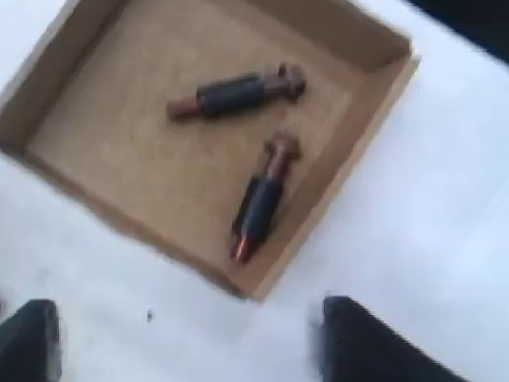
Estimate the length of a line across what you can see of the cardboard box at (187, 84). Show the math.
Actual span ≈ 15.8 cm
Opposite edges: (66, 5), (340, 185)
Apparent span = √((340 − 66)² + (185 − 5)²) = 328 px
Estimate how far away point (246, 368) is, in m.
0.280
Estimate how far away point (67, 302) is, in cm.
27.6
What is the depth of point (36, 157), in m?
0.279
